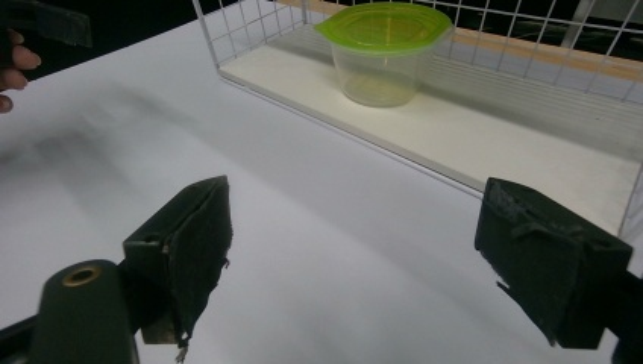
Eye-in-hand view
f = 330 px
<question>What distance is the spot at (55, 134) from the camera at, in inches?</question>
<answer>13.4 in.</answer>
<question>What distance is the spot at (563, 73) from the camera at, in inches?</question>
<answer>12.1 in.</answer>
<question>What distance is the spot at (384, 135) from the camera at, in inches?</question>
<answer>10.7 in.</answer>
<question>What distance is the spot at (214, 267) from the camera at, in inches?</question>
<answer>3.2 in.</answer>
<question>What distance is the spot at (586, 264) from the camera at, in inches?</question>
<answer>2.4 in.</answer>
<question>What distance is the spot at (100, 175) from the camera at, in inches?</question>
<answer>11.3 in.</answer>
